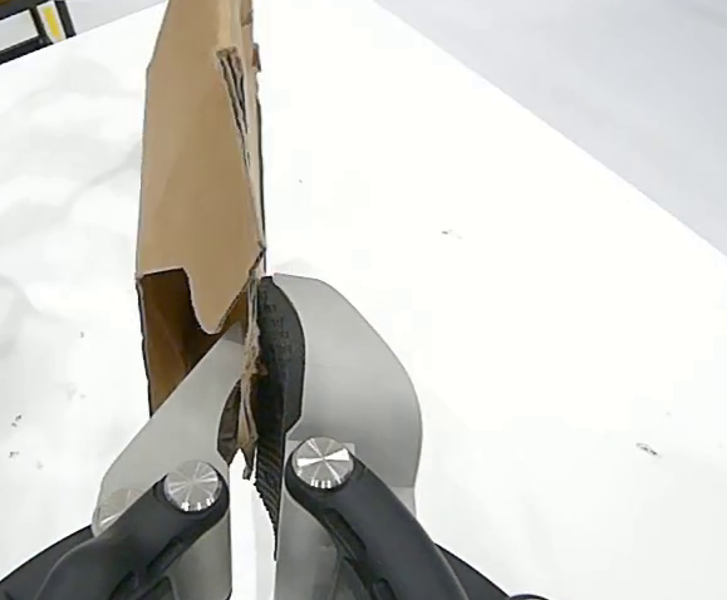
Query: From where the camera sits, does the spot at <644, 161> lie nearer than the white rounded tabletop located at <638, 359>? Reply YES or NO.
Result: NO
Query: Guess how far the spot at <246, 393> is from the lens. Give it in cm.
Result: ~11.3 cm
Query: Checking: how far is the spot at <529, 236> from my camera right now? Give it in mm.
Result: ~423 mm
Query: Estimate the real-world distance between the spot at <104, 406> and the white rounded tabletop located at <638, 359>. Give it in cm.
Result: ~31.3 cm
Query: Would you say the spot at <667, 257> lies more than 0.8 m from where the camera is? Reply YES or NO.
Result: NO
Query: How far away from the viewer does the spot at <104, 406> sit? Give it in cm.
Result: ~33.1 cm
